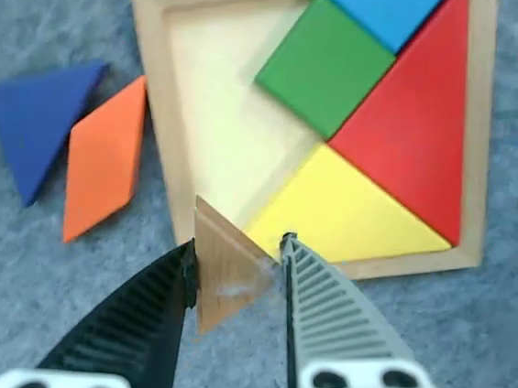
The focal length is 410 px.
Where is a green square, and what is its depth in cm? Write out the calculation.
Position in the image: (327, 63)
Edge pixels: (286, 36), (363, 97)
Size in the image = √((363 - 286)² + (97 - 36)²) = 98 px
True size ≈ 3.4 cm
Depth = focal length · true size / size in the image = 410 · 3.4 / 98 = 14.2 cm
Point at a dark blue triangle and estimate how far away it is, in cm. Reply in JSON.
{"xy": [36, 109], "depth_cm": 15.2}
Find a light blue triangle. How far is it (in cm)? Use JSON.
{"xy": [391, 5], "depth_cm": 13.6}
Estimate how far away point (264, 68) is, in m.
0.14
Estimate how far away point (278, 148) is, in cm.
15.9
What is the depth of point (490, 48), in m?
0.14
